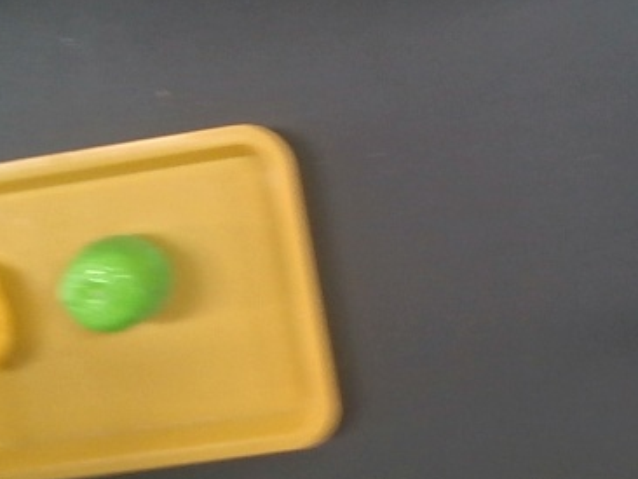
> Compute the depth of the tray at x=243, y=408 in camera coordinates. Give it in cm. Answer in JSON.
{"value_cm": 56.8}
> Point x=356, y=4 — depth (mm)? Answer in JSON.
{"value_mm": 510}
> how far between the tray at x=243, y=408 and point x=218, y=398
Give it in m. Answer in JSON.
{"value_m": 0.022}
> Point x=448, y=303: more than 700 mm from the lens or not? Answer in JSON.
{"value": false}
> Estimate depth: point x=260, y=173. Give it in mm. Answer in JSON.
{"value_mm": 534}
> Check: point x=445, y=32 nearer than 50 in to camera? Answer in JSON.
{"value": true}
